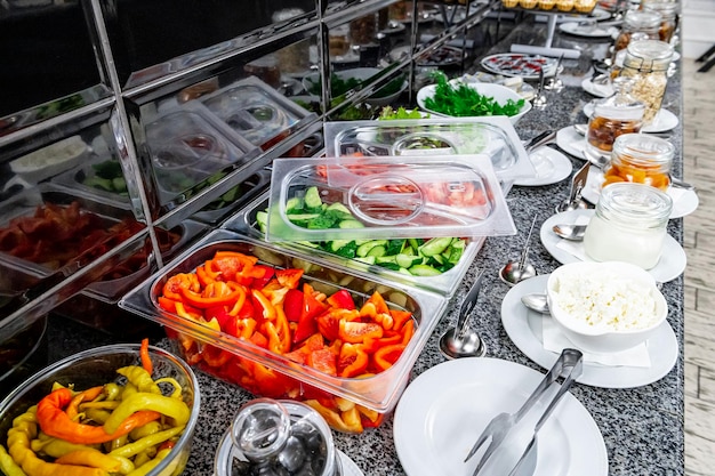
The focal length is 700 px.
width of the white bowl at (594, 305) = 13.4 centimeters.
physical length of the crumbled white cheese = 11.3 centimeters.
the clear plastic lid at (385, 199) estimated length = 28.7 centimeters.
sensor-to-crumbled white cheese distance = 76.4 centimeters.
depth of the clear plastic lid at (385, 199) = 86.5 centimeters.
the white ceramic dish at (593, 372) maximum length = 19.4 centimeters.
